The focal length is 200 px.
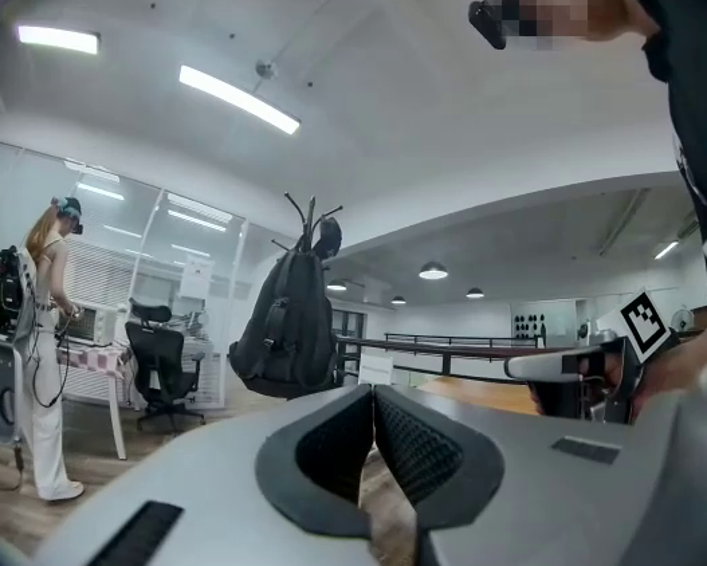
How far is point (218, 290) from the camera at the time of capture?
225.8 centimetres

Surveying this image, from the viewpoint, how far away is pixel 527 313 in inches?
202.72

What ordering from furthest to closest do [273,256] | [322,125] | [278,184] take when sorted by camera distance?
[273,256] → [278,184] → [322,125]

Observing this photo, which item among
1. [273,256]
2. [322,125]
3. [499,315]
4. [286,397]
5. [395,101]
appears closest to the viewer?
[286,397]

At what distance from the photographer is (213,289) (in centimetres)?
222.6

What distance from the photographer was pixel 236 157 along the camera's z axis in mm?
2424

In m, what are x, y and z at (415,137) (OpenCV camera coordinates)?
(0.759, -1.885, 2.208)

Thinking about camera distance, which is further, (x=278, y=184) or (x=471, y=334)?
(x=471, y=334)

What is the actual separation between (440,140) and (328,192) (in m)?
2.017

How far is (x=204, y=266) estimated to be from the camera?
212.4 centimetres

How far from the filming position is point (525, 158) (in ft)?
4.117

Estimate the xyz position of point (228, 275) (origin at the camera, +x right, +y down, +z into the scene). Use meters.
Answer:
(-1.577, -0.097, 2.377)

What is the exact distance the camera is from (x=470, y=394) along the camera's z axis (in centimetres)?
93.1

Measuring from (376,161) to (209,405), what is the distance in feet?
12.565

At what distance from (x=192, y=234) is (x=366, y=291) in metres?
5.045

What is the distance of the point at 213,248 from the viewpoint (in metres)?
2.289

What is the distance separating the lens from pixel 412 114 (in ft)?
6.846

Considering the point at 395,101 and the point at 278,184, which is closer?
the point at 395,101

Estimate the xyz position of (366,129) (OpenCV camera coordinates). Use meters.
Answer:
(0.149, -2.114, 2.399)

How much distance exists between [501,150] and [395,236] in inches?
56.13

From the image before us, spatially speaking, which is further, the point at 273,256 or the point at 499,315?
the point at 499,315

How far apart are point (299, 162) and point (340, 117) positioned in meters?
0.929

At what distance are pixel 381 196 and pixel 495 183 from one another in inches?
53.78
